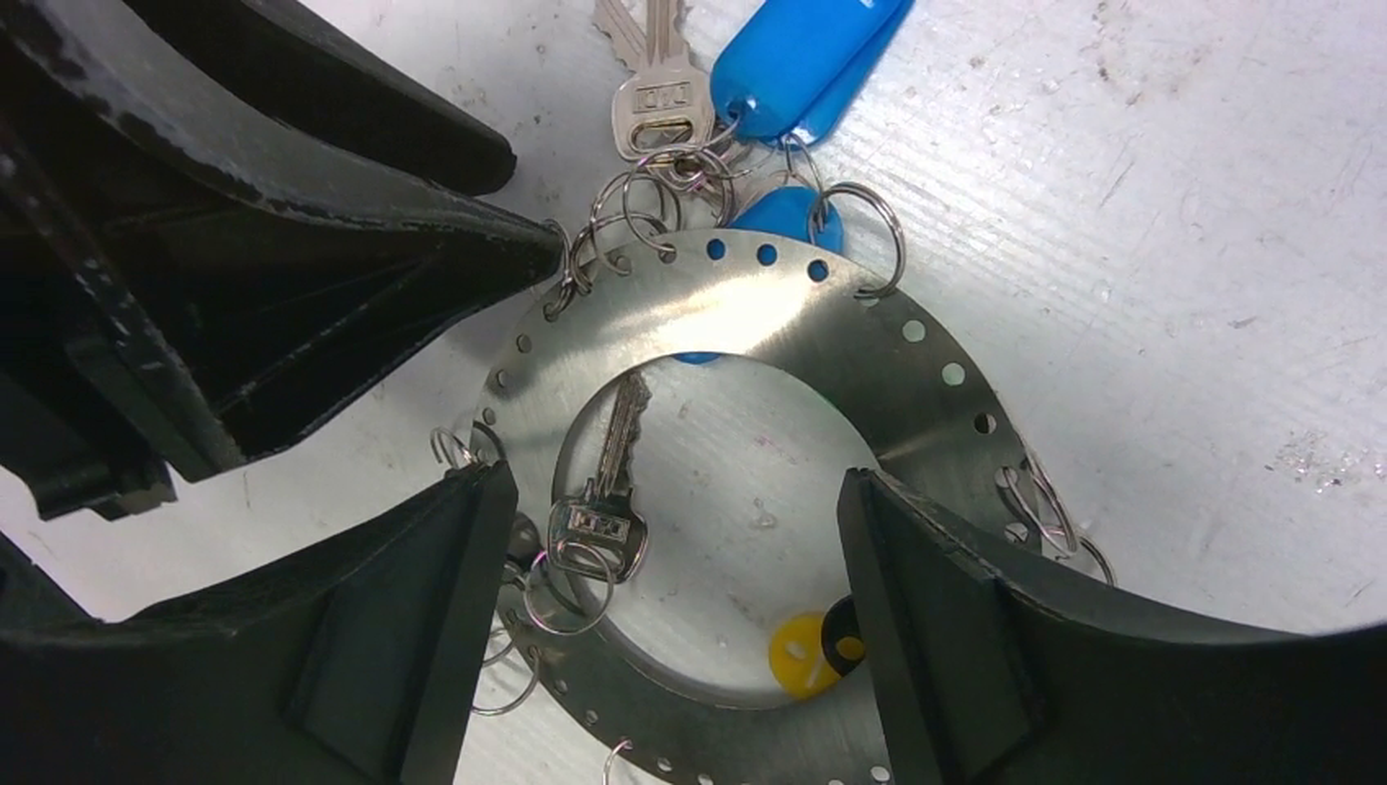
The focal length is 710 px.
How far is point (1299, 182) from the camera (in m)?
0.13
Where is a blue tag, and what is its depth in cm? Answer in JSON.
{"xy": [802, 40], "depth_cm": 14.7}
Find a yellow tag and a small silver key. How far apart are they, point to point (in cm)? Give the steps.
Yellow tag: pixel (802, 671), depth ≈ 16.9 cm
Small silver key: pixel (594, 519), depth ≈ 18.1 cm
Difference in the image plane ≈ 6.1 cm
Depth difference = 18.1 - 16.9 = 1.2 cm
Total distance = √(difference in the image plane² + depth difference²) = √(6.1² + 1.2²) = 6.2 cm
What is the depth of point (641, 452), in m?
0.18
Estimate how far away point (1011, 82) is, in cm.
14.4
